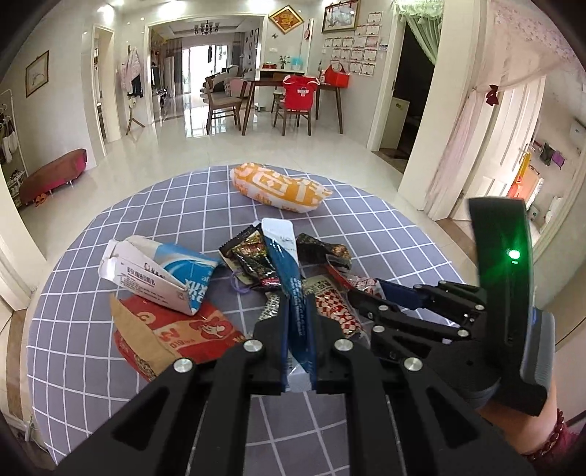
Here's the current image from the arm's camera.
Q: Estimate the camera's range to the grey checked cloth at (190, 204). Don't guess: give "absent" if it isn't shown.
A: 12 in.
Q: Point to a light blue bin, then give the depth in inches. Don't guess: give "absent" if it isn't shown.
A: absent
